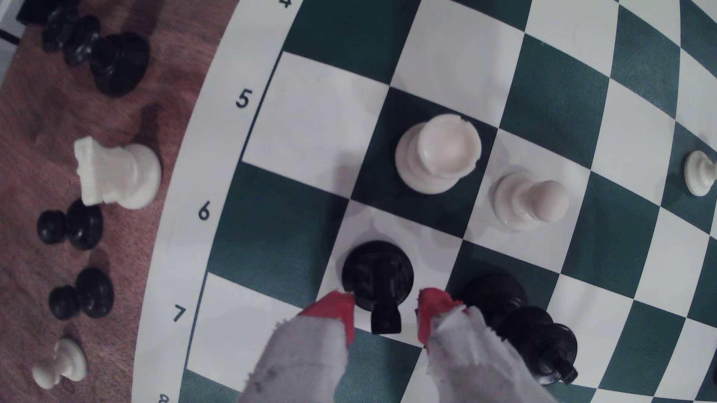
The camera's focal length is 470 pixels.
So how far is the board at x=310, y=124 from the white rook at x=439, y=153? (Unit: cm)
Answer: 4.9
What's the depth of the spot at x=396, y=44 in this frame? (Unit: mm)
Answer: 144
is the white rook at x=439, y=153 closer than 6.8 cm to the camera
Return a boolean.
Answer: False
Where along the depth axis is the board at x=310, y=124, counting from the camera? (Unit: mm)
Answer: 144
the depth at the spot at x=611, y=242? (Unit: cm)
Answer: 14.4
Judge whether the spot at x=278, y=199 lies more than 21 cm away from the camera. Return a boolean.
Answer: False
